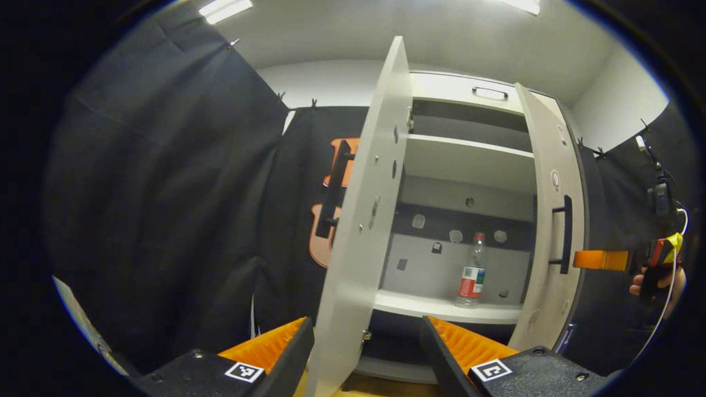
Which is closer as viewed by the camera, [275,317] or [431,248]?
[431,248]

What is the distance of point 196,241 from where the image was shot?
0.61 meters

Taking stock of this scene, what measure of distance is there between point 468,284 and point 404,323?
25.1cm

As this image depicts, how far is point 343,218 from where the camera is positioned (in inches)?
8.58

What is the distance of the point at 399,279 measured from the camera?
2.070ft

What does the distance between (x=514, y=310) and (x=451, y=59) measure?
2.11 metres

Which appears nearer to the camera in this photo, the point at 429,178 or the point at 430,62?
the point at 429,178

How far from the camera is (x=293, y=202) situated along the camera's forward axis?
105.5 centimetres

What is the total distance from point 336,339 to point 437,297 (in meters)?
0.48

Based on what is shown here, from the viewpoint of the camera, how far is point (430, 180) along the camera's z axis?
27.84 inches

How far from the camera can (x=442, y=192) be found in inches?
26.85

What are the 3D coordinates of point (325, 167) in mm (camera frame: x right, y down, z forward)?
(-138, -172, 1068)

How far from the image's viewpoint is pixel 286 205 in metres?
1.04

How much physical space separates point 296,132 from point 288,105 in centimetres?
40.5

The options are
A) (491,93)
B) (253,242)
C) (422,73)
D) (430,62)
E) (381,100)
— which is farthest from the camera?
(430,62)

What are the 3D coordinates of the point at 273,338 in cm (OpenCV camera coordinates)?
(-5.0, 9.4, 10.1)

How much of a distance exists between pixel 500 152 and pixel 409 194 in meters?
0.34

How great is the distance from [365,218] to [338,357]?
0.22m

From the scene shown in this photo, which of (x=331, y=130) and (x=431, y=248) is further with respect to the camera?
(x=331, y=130)

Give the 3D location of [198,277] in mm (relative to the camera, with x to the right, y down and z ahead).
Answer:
(-564, 305, 594)

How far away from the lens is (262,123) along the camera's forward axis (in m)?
0.96

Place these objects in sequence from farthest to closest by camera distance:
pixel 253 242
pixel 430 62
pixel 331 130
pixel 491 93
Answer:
pixel 430 62, pixel 331 130, pixel 253 242, pixel 491 93

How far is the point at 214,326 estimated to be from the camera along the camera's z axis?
1.966 feet
